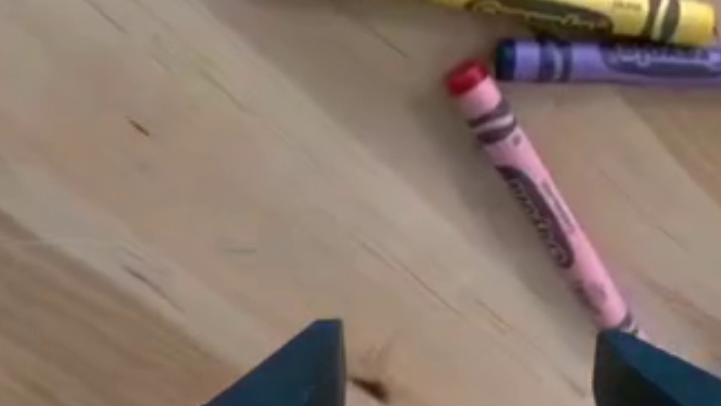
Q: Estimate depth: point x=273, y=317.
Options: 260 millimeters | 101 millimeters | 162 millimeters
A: 162 millimeters
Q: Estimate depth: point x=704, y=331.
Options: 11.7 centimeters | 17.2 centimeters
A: 17.2 centimeters
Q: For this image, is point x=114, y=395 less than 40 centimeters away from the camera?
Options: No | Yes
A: Yes
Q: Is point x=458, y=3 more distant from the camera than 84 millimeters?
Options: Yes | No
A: Yes
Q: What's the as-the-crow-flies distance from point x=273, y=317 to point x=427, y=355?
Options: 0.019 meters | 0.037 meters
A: 0.037 meters
